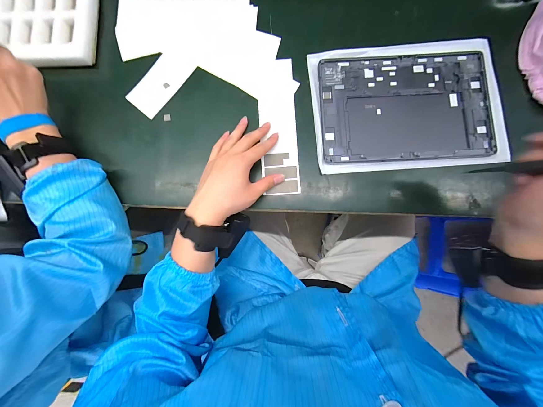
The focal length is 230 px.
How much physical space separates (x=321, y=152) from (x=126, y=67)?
35.5 cm

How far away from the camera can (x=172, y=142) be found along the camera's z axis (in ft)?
1.23

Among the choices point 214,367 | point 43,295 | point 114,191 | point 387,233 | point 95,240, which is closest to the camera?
point 214,367

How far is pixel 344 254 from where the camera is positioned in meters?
0.55

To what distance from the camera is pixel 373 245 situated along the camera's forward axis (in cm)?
52.9

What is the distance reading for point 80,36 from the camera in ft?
1.21

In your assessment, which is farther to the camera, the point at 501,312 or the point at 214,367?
the point at 501,312

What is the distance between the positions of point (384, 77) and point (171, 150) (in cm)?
36.1

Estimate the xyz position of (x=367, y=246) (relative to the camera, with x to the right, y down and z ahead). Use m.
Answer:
(0.220, 0.099, 0.535)

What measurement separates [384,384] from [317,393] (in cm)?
6.0

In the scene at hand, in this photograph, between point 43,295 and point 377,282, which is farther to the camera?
point 377,282

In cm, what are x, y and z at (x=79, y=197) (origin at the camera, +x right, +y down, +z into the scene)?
(-25.4, -0.8, 30.9)

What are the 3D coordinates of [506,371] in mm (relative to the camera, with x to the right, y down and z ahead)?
(277, 198, 274)

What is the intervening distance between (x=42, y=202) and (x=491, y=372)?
609 millimetres

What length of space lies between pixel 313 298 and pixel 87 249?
308 mm

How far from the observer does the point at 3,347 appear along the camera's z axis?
0.21 metres

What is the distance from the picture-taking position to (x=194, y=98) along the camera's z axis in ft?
1.24

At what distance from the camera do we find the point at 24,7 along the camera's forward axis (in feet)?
1.24

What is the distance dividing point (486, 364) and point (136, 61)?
0.67 meters

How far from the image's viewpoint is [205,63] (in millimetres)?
384

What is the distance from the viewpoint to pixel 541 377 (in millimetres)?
256

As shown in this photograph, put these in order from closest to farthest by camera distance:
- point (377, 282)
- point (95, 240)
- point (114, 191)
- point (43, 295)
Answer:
point (43, 295), point (95, 240), point (114, 191), point (377, 282)
